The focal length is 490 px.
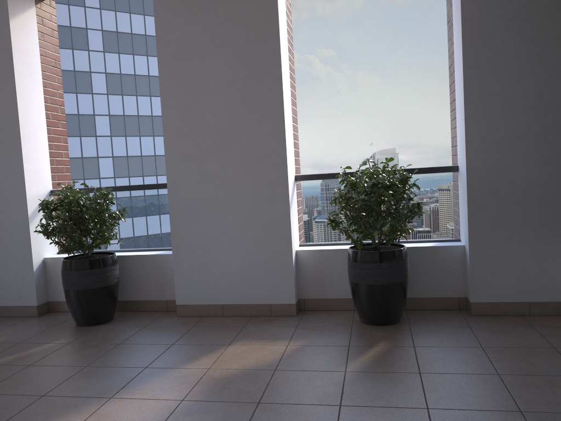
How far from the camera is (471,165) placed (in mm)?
3481

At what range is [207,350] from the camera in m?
3.18

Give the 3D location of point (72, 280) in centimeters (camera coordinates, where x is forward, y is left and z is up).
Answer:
(379, 163, -54)

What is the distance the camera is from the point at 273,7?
12.0 feet

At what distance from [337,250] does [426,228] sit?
0.74 metres

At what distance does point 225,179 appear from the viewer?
12.6 feet

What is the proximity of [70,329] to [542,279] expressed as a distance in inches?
141

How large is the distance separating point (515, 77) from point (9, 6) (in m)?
4.06

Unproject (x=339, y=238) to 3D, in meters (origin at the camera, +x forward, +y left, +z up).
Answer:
(4.05, -0.50, -0.23)

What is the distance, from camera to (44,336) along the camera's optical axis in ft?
12.1

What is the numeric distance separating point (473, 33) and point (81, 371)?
11.2ft

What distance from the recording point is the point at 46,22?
4566mm

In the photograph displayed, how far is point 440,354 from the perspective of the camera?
286cm

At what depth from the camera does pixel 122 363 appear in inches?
119

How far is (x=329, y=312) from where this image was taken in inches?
153

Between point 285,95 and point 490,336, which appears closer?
point 490,336

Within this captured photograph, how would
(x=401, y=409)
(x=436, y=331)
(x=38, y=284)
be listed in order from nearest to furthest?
(x=401, y=409), (x=436, y=331), (x=38, y=284)

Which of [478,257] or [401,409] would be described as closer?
[401,409]

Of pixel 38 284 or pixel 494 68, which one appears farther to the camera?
pixel 38 284

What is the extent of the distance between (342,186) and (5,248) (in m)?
3.00

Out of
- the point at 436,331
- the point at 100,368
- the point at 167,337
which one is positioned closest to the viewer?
the point at 100,368

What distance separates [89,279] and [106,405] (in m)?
1.53

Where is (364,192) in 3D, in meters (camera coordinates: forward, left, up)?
(3.36, -0.58, 0.13)
